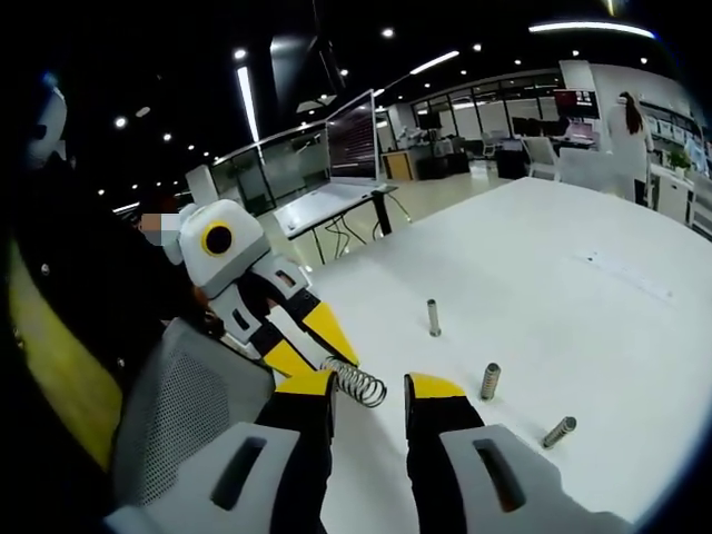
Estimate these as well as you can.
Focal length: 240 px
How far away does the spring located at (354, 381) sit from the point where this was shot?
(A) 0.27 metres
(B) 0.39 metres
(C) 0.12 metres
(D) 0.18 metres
C
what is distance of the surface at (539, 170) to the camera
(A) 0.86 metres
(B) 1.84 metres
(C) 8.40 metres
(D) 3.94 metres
B
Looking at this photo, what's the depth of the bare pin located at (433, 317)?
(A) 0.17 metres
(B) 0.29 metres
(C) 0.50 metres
B
